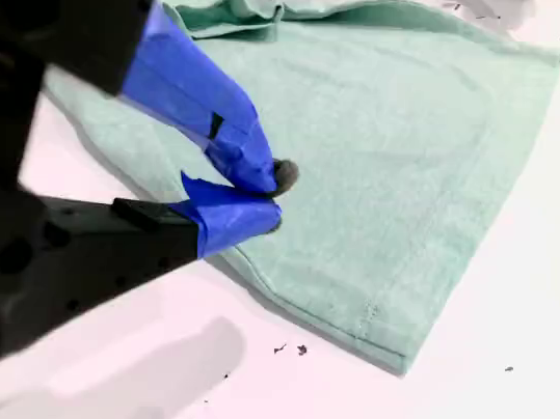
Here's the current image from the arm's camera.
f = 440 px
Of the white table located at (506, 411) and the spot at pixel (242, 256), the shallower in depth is the white table located at (506, 411).
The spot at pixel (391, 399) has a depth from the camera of one hundred thirty-one millimetres.
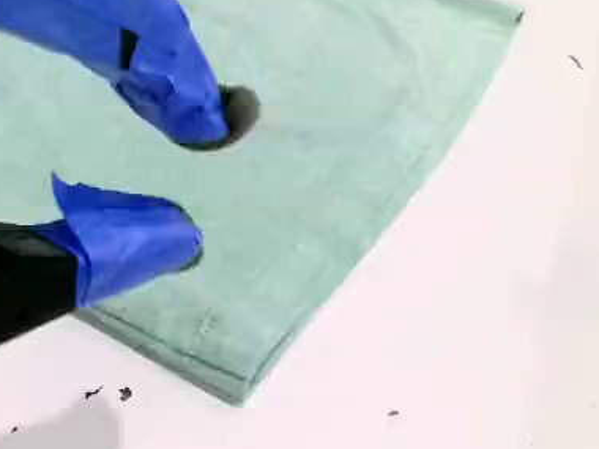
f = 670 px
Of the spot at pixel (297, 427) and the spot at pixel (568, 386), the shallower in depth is the spot at pixel (297, 427).
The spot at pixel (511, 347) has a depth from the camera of one hundred eighty-six millimetres.
